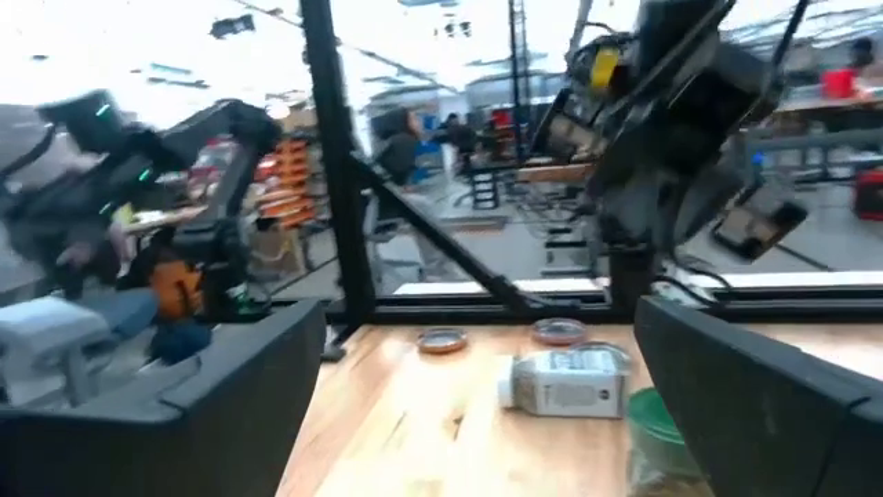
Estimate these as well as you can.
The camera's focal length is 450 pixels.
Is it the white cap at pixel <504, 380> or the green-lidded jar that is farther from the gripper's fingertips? the white cap
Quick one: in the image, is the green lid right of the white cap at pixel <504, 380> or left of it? right
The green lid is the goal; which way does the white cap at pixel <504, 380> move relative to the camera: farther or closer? closer
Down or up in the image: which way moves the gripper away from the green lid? up
